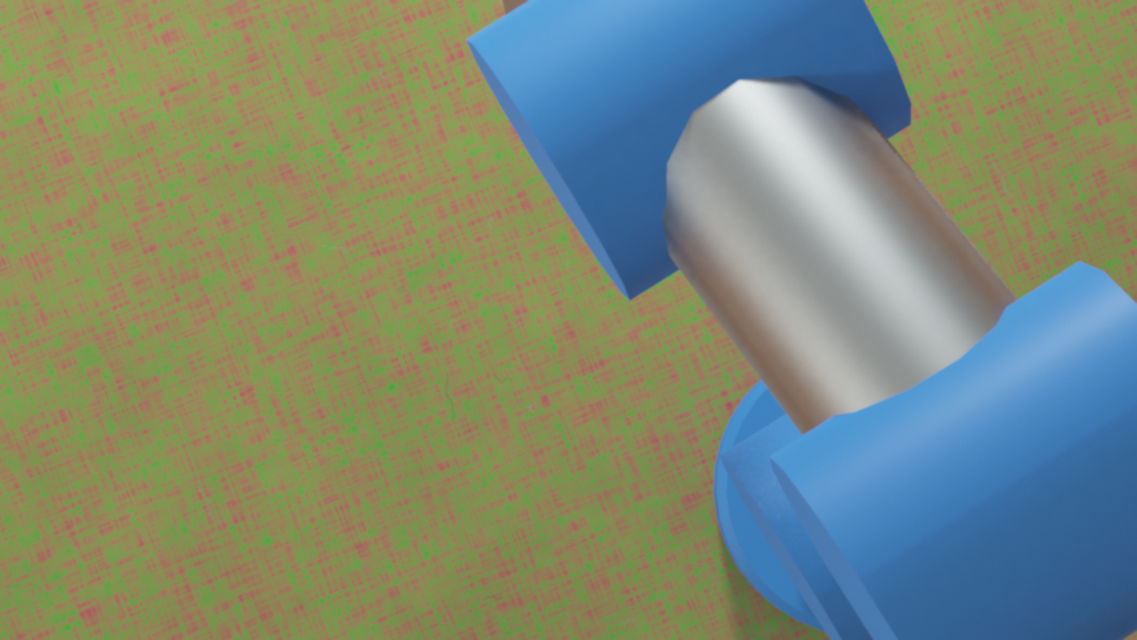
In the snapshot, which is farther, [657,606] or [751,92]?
[657,606]

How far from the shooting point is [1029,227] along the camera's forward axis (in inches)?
48.95

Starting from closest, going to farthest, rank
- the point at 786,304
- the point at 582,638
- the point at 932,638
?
the point at 932,638 → the point at 786,304 → the point at 582,638

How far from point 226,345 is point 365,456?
80 mm

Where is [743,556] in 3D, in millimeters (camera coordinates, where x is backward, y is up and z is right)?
(-1202, -103, 76)

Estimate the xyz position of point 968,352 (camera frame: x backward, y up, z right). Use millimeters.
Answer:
(-790, -9, 114)

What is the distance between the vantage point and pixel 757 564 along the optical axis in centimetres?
120.1

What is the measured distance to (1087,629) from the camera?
0.77 m

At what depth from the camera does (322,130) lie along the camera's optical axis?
1.25 meters

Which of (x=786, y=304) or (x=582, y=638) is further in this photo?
(x=582, y=638)

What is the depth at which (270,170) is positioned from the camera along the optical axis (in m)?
1.24

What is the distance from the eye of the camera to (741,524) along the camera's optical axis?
1.20 m

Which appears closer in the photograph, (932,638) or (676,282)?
(932,638)

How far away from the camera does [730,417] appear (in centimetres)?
123.4

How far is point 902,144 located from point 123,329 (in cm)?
36.1

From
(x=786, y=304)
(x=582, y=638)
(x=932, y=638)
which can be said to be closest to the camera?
(x=932, y=638)

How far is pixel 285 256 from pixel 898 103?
0.44 m

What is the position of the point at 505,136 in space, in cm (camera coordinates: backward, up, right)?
(-124.5, 8.3, -2.8)

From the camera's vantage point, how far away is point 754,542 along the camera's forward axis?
47.30 inches

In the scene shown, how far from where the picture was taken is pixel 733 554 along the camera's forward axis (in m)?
1.21

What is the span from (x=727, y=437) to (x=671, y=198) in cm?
36.8

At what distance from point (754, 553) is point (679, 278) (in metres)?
0.13
